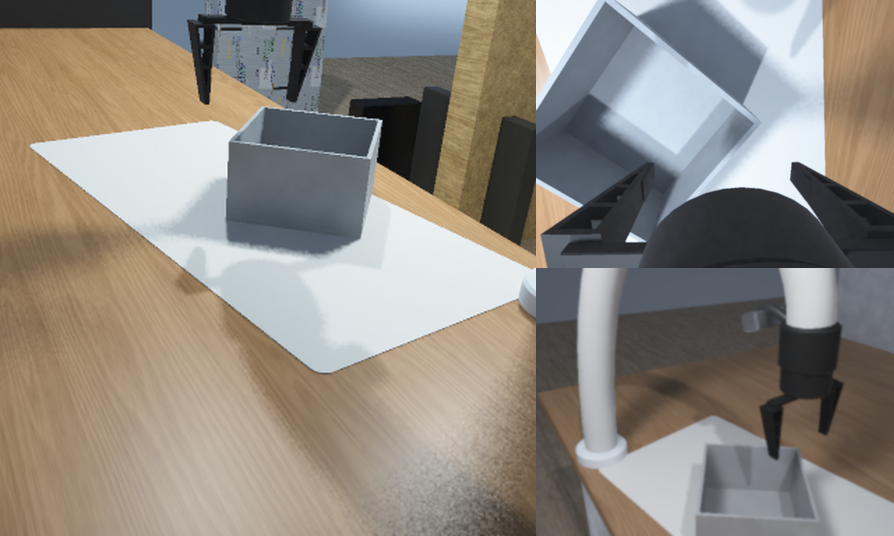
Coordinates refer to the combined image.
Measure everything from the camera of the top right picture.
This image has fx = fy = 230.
Determine the distance from the bin at pixel <633, 117> to the surface at <786, 10>. (in cm) Return JSON.
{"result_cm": 20.0}
depth of the surface at <786, 10>
(in cm) Return JSON.
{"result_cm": 24.3}
What depth would a depth sensor at the camera report for the surface at <659, 171>, in cm? Return JSON.
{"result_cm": 28.4}
camera to the bin at pixel <633, 117> distance pls
(in cm) Return JSON.
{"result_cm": 26.3}
So how far away from us is the surface at <841, 129> in this picture, in cm? Return JSON.
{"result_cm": 28.7}
From the camera, how far is the surface at <834, 93>, in cm? Return JSON.
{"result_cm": 27.3}
How far apart are the surface at <659, 171> and the surface at <833, 53> in real space, point to point, in cm? Return JSON.
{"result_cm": 24.2}
